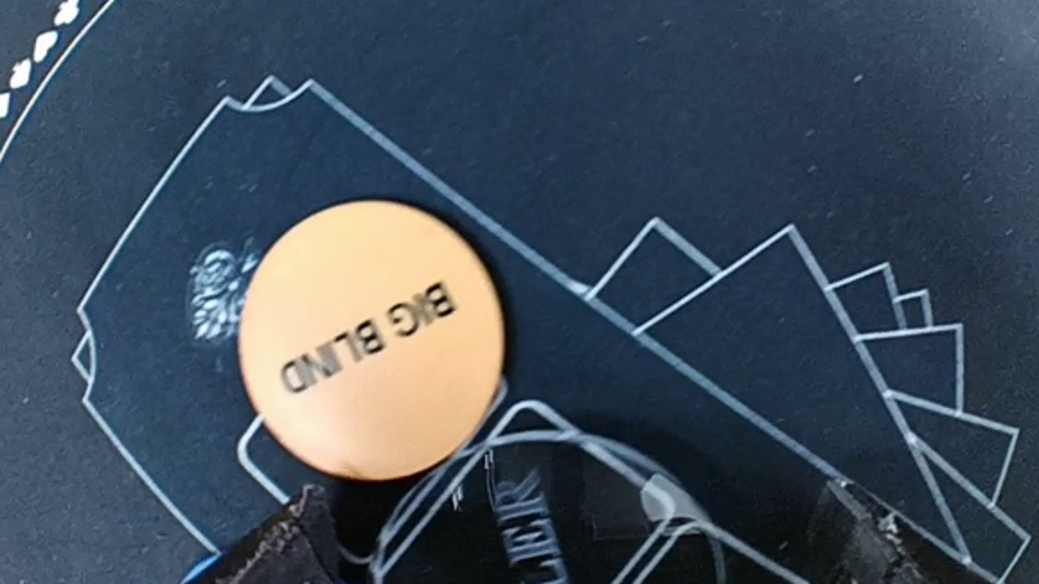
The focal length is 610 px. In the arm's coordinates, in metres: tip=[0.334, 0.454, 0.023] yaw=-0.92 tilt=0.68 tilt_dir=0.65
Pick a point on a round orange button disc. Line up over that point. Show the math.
Round orange button disc: at (372, 317)
Spot straight below the gripper: (577, 527)
Offset right in the image ≈ -0.034 m
Offset up in the image ≈ 0.037 m
Image right, in the arm's axes = (cos(yaw), sin(yaw)) = (cos(-0.92), sin(-0.92)) = (0.606, -0.796)
Image up, in the arm's axes = (-sin(yaw), cos(yaw)) = (0.796, 0.606)
Move = offset right × image right + offset up × image up = -0.034 × (0.606, -0.796) + 0.037 × (0.796, 0.606) = (0.009, 0.049) m
New position = tip + move = (0.334, 0.454) + (0.009, 0.049) = (0.343, 0.503) m
Length of the move = √(0.009² + 0.049²) = 0.050 m
Lined up before moving (within 0.02 m)? 0.050 ≥ 0.02, so no
